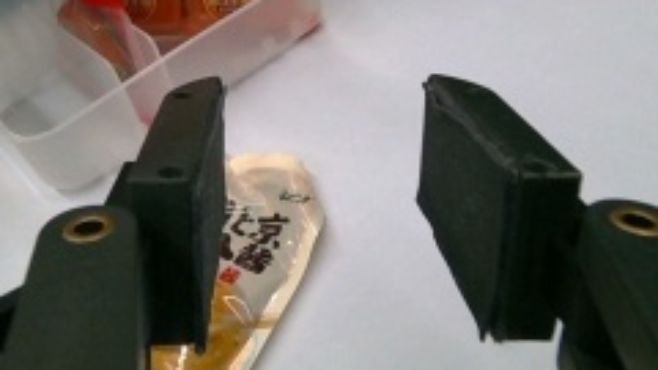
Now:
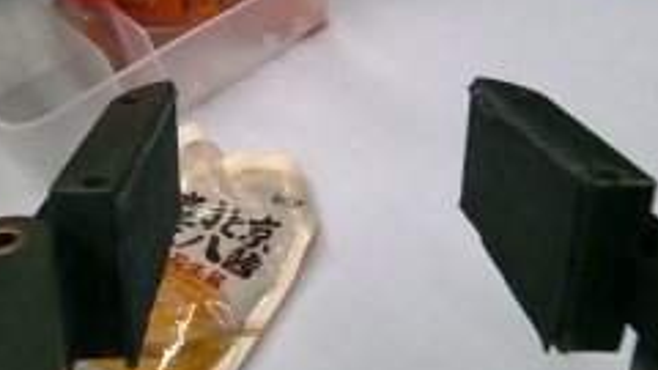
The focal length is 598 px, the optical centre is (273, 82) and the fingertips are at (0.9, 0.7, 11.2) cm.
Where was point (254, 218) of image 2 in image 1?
[263, 215]
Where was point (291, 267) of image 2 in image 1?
[302, 260]
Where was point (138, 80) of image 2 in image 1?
[144, 87]
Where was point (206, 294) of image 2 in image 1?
[222, 290]
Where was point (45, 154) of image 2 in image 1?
[57, 164]
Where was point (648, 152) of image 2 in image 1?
[630, 140]
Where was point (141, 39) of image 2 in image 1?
[149, 47]
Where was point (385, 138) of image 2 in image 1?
[384, 133]
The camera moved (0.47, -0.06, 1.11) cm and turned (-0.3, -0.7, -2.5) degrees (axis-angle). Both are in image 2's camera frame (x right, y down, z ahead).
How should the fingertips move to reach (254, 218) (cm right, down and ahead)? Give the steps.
Same point in image 1: (263, 215)
Lens distortion: small
With the camera's turn undone = (263, 215) rotated by (0.3, 0.7, 2.5) degrees = (265, 211)
Disparity in x = 265 − 254 = 11 px
Pixels from centre = 265 − 273 = -8 px
Depth = (focal length × move right − pixels from centre × move ahead) / disparity = (598 × 0.47 − (-8) × 1.11) / 11 = (281.06 − (-8.88)) / 11 = 289.94 / 11 = 26.4 cm
Right of the camera = (x − centre x) × depth / focal length = (254 − 273) × 26.4 / 598 = -0.8 cm
Down from the camera = (y − centre y) × depth / focal length = (218 − 82) × 26.4 / 598 = 6.0 cm
From the fingertips = (right, down, depth) − fingertips = (-0.8, 6.0, 26.4) − (0.9, 0.7, 11.2) = (-1.7, 5.3, 15.2) cm
If I closed now, would that point be between the fingertips? no
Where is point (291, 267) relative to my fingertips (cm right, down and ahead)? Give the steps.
Same point in image 1: (302, 260)
Lens distortion: small, but there's too little parallax to triangulate reliably
Depth ≈ 25.1 cm
Right of the camera = (x − centre x) × depth / focal length = (291 − 273) × 25.1 / 598 = 0.8 cm
Down from the camera = (y − centre y) × depth / focal length = (267 − 82) × 25.1 / 598 = 7.8 cm
From the fingertips = (right, down, depth) − fingertips = (0.8, 7.8, 25.1) − (0.9, 0.7, 11.2) = (-0.1, 7.1, 13.9) cm
If I closed now, would that point be between the fingertips? no
